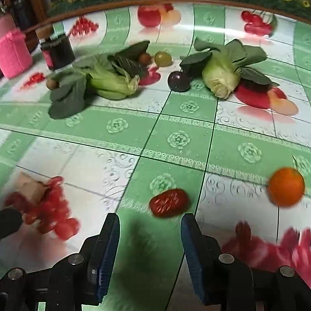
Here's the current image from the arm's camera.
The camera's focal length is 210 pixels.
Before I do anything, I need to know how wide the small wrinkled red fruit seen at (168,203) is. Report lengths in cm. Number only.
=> 2.0
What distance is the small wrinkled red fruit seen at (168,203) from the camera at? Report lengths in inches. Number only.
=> 5.6
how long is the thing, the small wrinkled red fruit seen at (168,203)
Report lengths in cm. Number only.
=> 2.9
